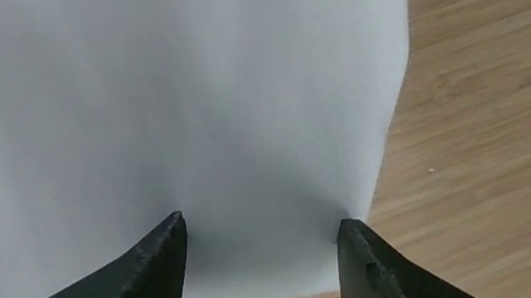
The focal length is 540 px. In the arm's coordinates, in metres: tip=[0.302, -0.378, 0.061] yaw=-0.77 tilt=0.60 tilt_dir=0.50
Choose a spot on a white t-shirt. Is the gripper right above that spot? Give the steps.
White t-shirt: at (113, 40)
Going straight down, the gripper lands at: (244, 185)
Error right in the picture: about -0.040 m
Error up in the picture: about 0.049 m
Picture right, in the arm's axes = (cos(yaw), sin(yaw)) = (cos(-0.77), sin(-0.77)) = (0.718, -0.696)
Picture up, in the arm's axes = (-sin(yaw), cos(yaw)) = (0.696, 0.718)
Move = error right * picture right + error up * picture up = -0.040 * (0.718, -0.696) + 0.049 * (0.696, 0.718) = (0.005, 0.063) m
New position = tip + move = (0.302, -0.378) + (0.005, 0.063) = (0.307, -0.315) m
Distance to move = sqrt(0.005^2 + 0.063^2) = 0.063 m
Lined up (within 0.02 m)? 0.063 >= 0.02, so no
